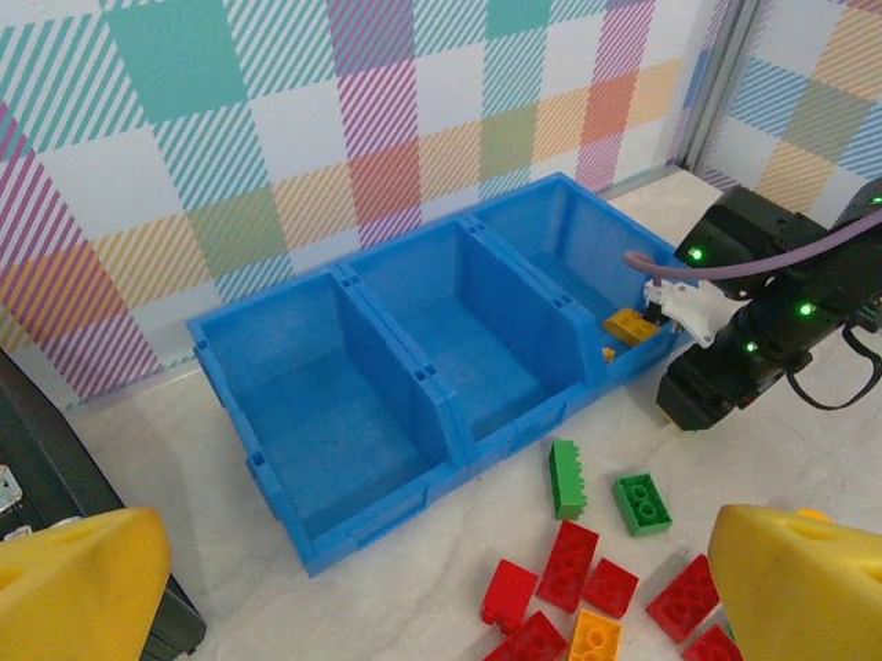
> To close up the packing gap between the gripper and the green brick at x=644, y=512, which direction should the green brick at x=644, y=512 be pushed, as seen from the camera, left or right?
left
> If the photo is rotated 90 degrees clockwise, which ends up farther left: the green brick at x=644, y=512 or the yellow lego at x=598, y=634?
the yellow lego
